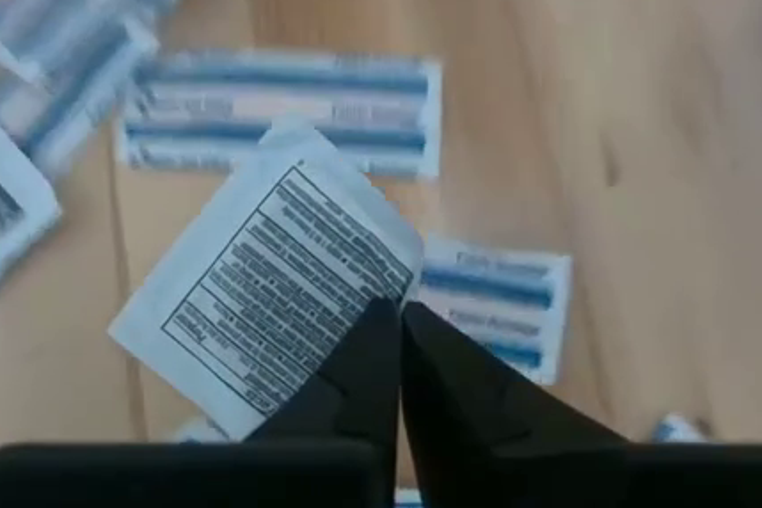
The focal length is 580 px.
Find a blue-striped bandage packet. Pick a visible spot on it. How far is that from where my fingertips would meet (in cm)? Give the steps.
Where the fingertips would meet: at (399, 321), depth ≈ 10.9 cm
Blue-striped bandage packet: at (210, 98), depth ≈ 16.5 cm
Forward = object depth − fingertip depth = 16.5 − 10.9 = 5.6 cm
Right of the fingertips ≈ -4.9 cm
Down from the fingertips ≈ -5.4 cm
Distance = √(forward² + right² + down²) = √(5.6² + (-4.9)² + (-5.4)²) = 9.2 cm
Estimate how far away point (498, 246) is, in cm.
16.6
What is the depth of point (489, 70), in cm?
17.0
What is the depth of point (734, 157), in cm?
17.2
